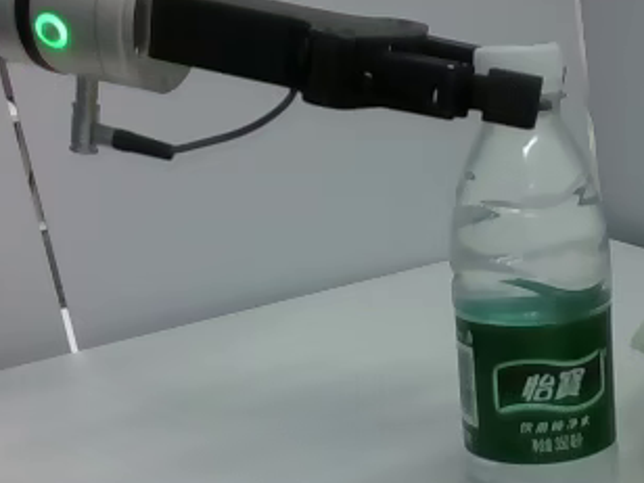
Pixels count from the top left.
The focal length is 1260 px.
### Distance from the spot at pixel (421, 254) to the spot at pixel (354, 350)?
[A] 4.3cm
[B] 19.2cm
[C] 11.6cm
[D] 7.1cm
[B]

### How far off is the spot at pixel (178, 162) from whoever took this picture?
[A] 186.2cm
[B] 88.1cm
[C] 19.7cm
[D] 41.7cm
[B]

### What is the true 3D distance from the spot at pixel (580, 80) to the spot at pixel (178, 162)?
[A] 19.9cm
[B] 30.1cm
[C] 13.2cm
[B]

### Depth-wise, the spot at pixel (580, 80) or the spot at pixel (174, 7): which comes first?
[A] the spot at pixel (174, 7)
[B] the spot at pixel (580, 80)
[A]

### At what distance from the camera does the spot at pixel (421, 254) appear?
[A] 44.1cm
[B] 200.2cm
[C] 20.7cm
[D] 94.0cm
[D]

